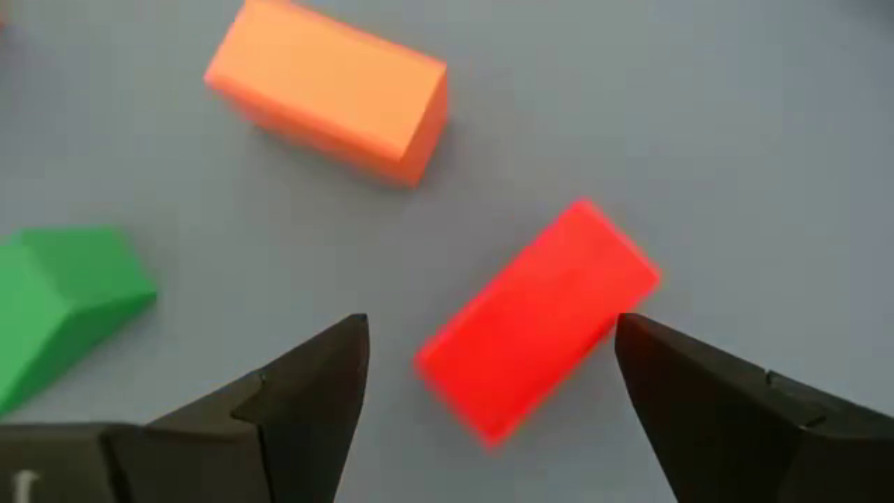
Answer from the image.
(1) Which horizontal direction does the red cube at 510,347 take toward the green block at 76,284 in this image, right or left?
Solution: Left
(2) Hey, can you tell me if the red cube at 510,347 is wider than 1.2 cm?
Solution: Yes
